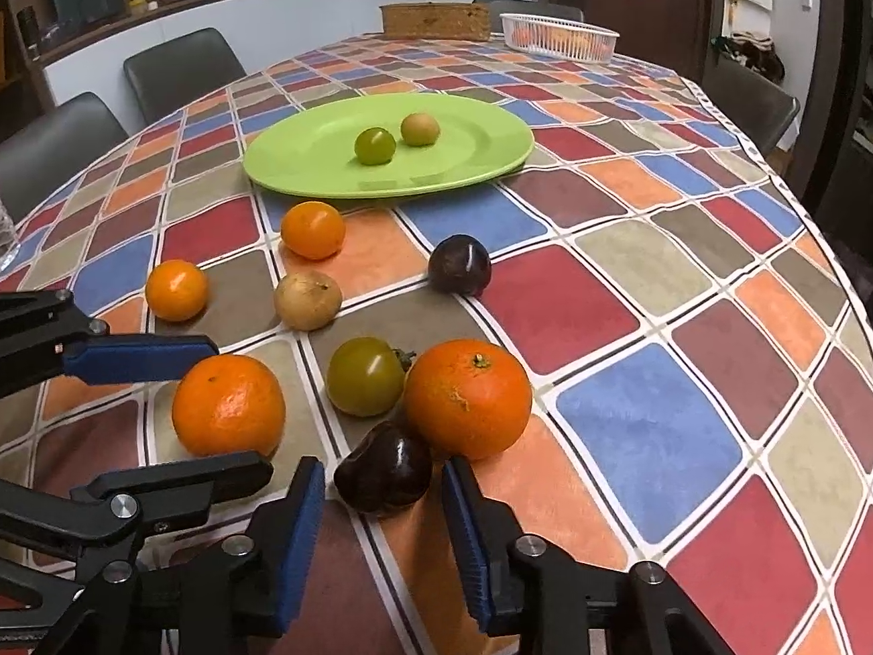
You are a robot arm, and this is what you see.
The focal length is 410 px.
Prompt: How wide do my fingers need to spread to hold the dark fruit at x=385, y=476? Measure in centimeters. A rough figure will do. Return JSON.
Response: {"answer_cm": 3}

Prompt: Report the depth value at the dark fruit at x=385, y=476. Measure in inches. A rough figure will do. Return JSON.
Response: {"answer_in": 4}

